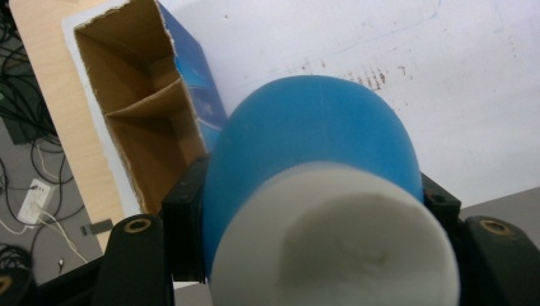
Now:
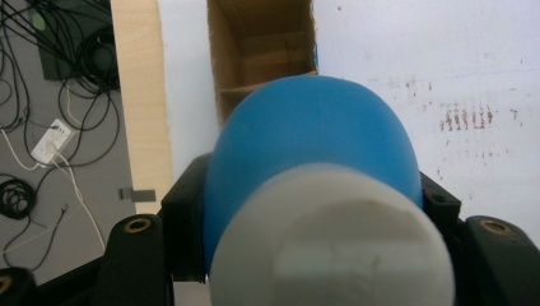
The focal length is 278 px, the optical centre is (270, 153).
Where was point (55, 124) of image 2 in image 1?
[34, 184]
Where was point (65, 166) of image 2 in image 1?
[53, 222]
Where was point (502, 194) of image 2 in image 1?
[414, 143]
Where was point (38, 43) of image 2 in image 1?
[1, 114]
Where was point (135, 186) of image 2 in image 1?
[93, 220]
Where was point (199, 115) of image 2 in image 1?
hidden
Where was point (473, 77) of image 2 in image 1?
[357, 46]
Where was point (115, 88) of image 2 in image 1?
hidden
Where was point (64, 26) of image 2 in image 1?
[20, 90]
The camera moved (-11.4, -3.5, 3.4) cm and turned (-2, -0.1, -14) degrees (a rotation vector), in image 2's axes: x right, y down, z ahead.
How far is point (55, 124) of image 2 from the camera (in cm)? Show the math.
In image 1: (34, 184)
Lens distortion: small
Corrected for the turn = (34, 184) rotated by (2, 0.1, 14) degrees = (35, 116)
Disparity in x = 35 − 55 = -20 px
Pixels from centre = 35 − 270 = -235 px
Depth = (focal length × move right − pixels from centre × move ahead) / disparity = (278 × (-11.4) − (-235) × 3.4) / (-20) = (-3169.2 − (-799)) / (-20) = -2370.2 / (-20) = 118.5 cm
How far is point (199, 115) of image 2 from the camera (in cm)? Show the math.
In image 1: hidden, so can't triangulate
Estimated depth ≈ 44.0 cm
